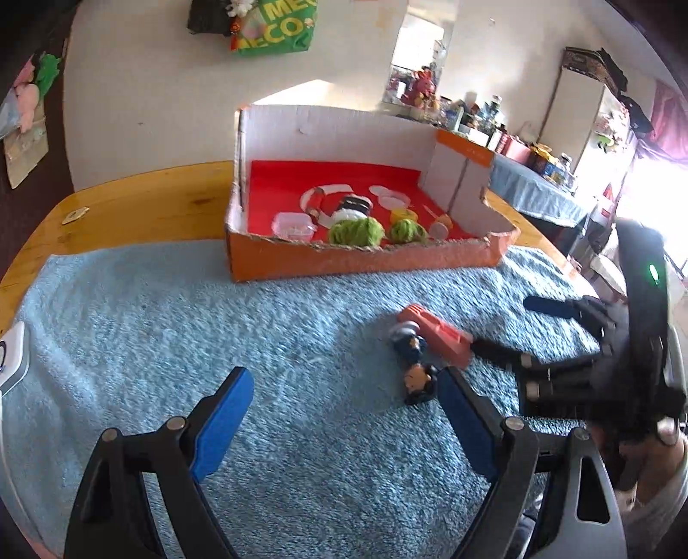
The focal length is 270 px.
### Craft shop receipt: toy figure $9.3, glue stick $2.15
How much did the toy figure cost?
$9.3

### Is it the orange box at (365, 259) or the spot at (260, 414) that's closer to the camera?
the spot at (260, 414)

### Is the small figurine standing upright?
No, it is lying down.

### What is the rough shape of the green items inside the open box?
Rounded, like balls

### Is the separation between the blue towel at (172, 322) and the camera under 30 cm? (Y/N)
Y

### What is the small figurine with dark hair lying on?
A blue towel

